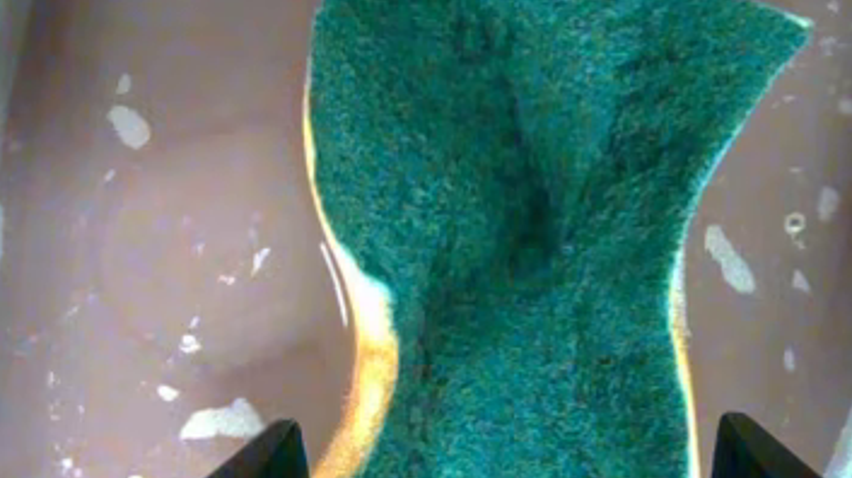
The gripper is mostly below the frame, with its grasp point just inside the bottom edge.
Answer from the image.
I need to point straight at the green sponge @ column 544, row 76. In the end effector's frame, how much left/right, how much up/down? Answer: 0.5 centimetres to the right, 3.6 centimetres up
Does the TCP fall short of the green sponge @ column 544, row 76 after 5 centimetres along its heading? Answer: no
